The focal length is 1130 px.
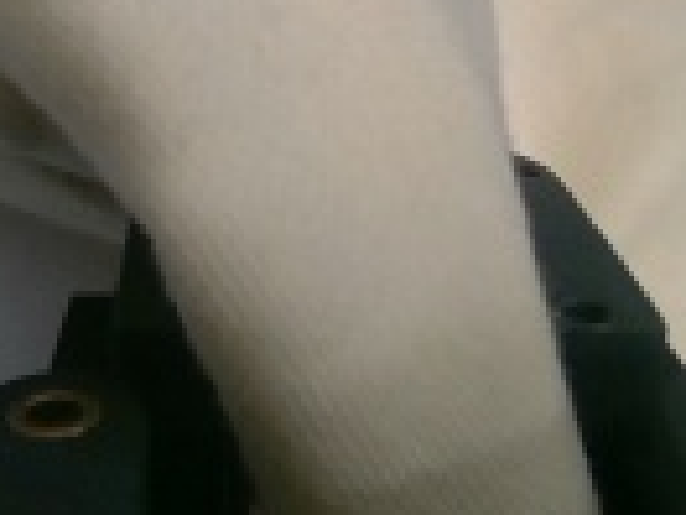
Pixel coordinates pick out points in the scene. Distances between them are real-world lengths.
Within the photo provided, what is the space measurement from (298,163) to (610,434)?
0.098ft

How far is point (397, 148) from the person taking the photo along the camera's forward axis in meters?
0.072

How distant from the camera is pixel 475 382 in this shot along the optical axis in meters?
0.072

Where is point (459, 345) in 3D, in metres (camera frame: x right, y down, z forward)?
(0.007, 0.005, 0.071)

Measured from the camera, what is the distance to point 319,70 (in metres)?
0.070

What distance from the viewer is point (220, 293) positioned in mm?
67

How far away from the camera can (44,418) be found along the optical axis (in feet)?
0.246

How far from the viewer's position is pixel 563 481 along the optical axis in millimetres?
75

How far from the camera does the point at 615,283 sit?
0.294 feet

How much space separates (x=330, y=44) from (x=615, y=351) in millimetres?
30

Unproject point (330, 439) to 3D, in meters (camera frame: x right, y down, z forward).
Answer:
(-0.001, 0.011, 0.069)

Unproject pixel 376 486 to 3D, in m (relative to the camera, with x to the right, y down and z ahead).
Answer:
(0.002, 0.014, 0.070)

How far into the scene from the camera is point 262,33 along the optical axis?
0.068m

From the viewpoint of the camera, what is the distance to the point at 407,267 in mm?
70
